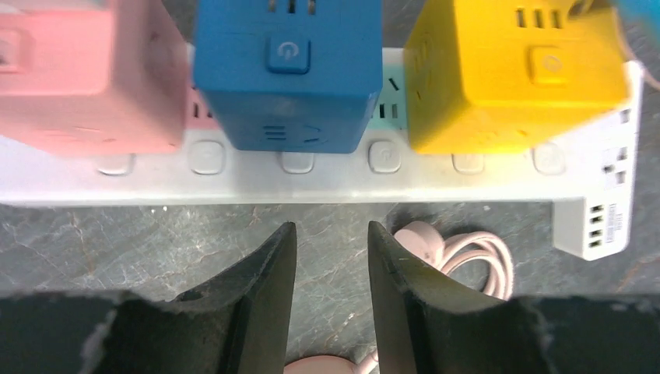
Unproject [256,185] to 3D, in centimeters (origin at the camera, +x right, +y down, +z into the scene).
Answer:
(-3.6, -0.1, 15.5)

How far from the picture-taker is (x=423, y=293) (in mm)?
74

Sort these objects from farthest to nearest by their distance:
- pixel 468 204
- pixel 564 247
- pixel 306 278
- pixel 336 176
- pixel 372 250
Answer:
pixel 564 247, pixel 468 204, pixel 306 278, pixel 336 176, pixel 372 250

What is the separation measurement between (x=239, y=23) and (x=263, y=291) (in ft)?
0.267

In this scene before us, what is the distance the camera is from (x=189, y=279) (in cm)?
23.1

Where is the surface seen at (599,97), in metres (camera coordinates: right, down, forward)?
(0.085, -0.029, 0.108)

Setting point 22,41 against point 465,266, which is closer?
point 22,41

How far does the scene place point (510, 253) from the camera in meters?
0.298

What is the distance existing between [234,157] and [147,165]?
3.8 centimetres

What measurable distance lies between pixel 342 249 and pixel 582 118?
17.6 cm

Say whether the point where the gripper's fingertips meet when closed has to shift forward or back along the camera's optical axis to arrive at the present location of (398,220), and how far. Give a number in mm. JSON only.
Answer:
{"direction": "forward", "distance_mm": 114}

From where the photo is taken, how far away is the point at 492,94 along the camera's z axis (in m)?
0.109

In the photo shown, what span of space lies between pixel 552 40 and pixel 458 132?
0.042 meters

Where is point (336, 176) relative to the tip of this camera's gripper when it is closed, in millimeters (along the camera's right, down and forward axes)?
(3, -24, 9)

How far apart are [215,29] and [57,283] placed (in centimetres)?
20.6

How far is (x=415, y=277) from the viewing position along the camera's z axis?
8.6 cm

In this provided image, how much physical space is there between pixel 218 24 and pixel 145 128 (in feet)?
0.155

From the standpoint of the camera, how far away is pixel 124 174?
14.7 centimetres

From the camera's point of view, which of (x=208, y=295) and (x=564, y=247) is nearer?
(x=208, y=295)

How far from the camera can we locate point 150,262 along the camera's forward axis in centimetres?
22.3

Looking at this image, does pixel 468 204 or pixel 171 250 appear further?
pixel 468 204

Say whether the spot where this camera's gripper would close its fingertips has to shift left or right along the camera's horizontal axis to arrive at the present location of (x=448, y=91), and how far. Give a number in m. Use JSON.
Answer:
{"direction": "right", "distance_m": 0.042}

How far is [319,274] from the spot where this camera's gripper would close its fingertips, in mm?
116

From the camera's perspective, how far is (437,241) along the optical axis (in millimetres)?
238

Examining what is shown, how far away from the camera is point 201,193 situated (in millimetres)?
153

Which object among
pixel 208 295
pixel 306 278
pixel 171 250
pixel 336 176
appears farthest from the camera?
pixel 306 278

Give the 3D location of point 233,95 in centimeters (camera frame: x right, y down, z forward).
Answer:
(-3.2, -2.9, 10.5)
